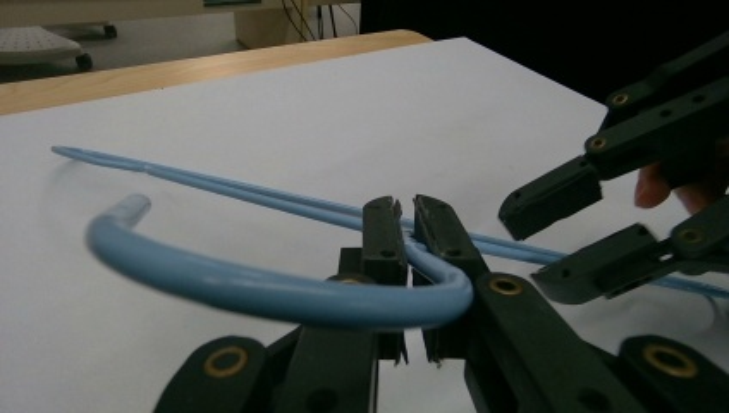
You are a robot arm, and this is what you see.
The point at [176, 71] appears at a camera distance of thirty-five centimetres.
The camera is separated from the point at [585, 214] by twenty-six centimetres.
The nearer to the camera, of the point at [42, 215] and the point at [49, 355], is the point at [49, 355].
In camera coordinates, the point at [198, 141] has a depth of twenty-six centimetres.
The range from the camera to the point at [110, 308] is sixteen centimetres.
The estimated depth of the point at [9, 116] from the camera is twenty-five centimetres.
